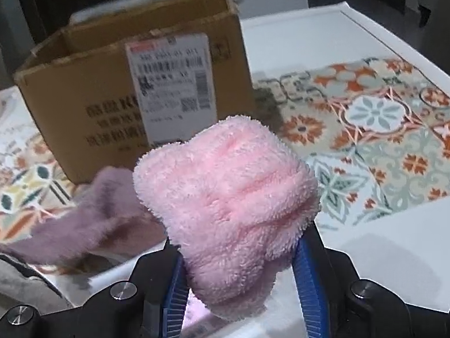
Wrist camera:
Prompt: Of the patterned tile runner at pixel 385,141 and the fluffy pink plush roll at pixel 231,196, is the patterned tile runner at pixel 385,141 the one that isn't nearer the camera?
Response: Yes.

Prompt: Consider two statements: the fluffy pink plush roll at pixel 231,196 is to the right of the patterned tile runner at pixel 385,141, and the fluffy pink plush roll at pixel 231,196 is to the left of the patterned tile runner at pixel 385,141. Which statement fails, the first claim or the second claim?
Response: The first claim.

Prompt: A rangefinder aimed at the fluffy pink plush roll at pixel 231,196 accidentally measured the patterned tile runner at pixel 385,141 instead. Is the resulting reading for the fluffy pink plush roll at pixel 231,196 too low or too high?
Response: Too high.

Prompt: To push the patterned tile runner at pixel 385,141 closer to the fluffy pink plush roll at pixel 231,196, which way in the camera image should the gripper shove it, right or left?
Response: Left.

